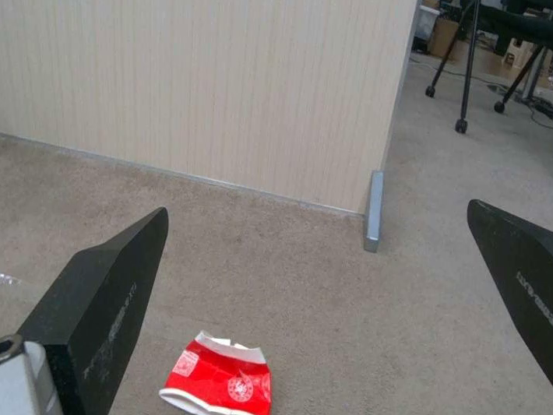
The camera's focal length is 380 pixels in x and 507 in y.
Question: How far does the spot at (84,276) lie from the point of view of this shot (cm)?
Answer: Approximately 9.4 centimeters.

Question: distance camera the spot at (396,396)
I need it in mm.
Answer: Approximately 631 millimeters.

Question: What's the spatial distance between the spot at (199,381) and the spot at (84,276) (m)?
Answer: Approximately 0.521 meters.

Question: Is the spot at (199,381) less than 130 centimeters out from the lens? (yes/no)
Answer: Yes.

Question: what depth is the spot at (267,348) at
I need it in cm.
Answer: Approximately 66.6 centimeters.

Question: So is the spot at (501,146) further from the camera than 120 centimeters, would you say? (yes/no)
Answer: Yes.

